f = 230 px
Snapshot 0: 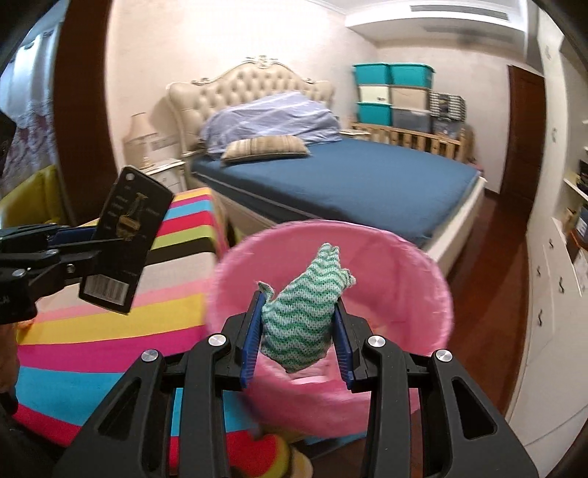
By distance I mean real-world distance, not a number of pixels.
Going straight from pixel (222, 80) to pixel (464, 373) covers 2.4 m.
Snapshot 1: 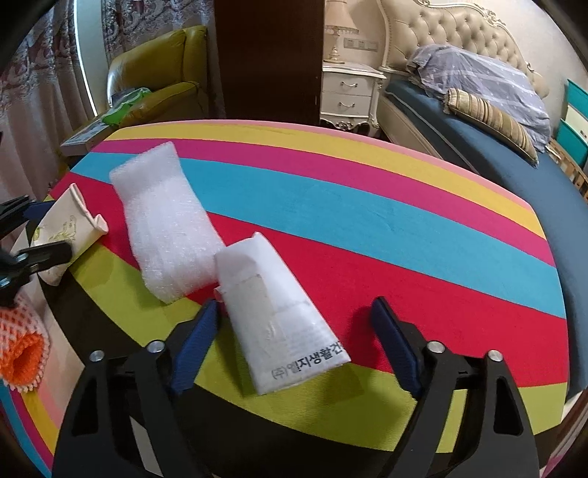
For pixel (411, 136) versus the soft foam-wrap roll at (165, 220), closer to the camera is the soft foam-wrap roll at (165, 220).
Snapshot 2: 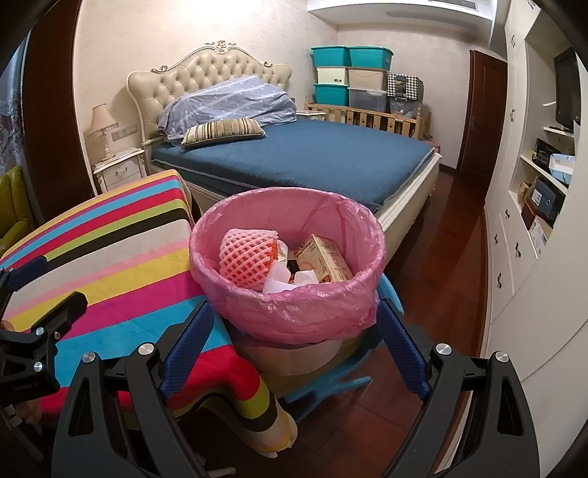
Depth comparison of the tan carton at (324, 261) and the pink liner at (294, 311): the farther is the tan carton.
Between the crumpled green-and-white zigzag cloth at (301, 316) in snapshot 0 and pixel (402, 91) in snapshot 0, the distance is 3.3 m.
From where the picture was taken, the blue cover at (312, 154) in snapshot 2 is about 1.0 m away.
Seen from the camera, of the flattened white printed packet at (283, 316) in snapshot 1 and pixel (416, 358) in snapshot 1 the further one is the flattened white printed packet at (283, 316) in snapshot 1.
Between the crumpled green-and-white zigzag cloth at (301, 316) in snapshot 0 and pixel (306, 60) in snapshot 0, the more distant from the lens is pixel (306, 60) in snapshot 0.
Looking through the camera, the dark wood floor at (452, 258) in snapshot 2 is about 1.3 m away.
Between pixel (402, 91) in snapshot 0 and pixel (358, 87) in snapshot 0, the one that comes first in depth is pixel (402, 91) in snapshot 0.
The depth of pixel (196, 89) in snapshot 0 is 1.6 m.
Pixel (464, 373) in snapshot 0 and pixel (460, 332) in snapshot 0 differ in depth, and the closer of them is pixel (464, 373) in snapshot 0.
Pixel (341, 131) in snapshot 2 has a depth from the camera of 1.6 m.
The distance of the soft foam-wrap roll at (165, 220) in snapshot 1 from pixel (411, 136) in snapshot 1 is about 1.3 m.
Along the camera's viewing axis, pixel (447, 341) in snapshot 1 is 0.1 m out.
